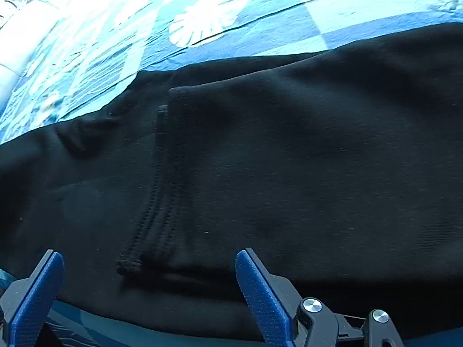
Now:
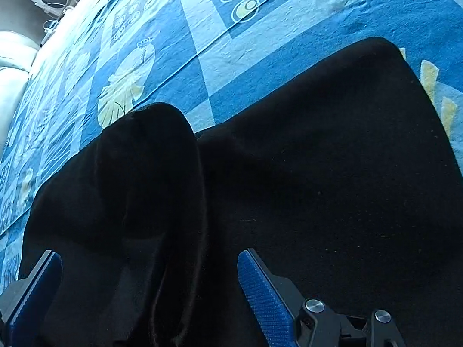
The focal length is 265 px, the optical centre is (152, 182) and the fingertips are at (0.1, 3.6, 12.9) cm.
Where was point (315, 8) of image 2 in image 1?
[415, 2]
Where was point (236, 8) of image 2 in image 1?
out of view
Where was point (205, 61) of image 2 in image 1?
[313, 8]
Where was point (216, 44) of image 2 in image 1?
out of view
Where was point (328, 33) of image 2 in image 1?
[428, 20]
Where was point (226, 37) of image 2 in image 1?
out of view
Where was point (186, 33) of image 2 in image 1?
out of view
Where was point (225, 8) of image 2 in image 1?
out of view
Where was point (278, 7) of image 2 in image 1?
out of view
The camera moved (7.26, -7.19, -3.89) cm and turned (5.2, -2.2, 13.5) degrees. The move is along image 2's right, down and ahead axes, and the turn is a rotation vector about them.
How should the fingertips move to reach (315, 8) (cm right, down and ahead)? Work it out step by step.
In image 1: (415, 2)
Lens distortion: too large to triangulate
Depth by eye: about 14.4 cm
Right of the camera: about 12.9 cm
Down from the camera: about -13.7 cm
From the fingertips = (right, down, depth) - fingertips = (12.9, -13.7, 14.4) - (0.1, 3.6, 12.9) = (12.8, -17.3, 1.5) cm
Between the fingers? no
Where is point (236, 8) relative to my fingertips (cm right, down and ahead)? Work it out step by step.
In image 1: out of view, so can't triangulate
Depth by eye: about 21.5 cm
Right of the camera: about 8.5 cm
Down from the camera: about -17.6 cm
From the fingertips = (right, down, depth) - fingertips = (8.5, -17.6, 21.5) - (0.1, 3.6, 12.9) = (8.4, -21.2, 8.6) cm
Between the fingers? no
